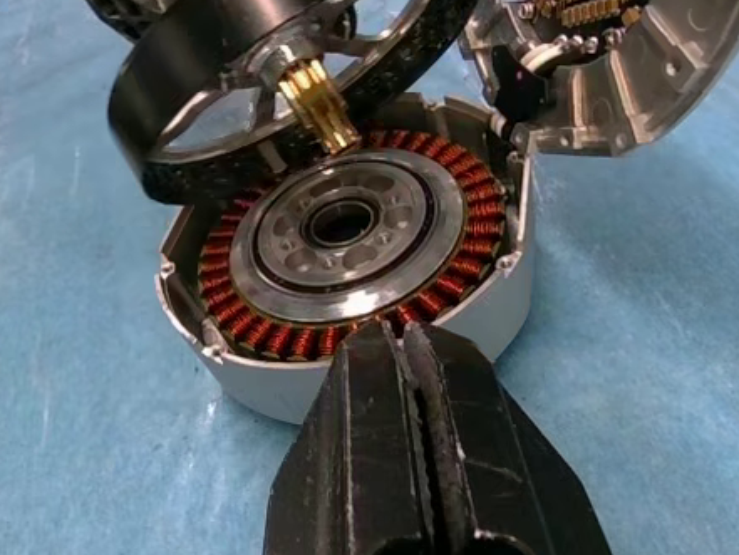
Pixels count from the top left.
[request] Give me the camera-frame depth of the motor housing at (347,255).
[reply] 15.0 cm
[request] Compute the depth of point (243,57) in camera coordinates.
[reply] 11.2 cm
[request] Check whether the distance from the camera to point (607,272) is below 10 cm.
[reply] No
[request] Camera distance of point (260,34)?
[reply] 10.4 cm
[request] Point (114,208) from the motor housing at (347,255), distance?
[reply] 13.1 cm
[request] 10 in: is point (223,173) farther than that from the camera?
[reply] No
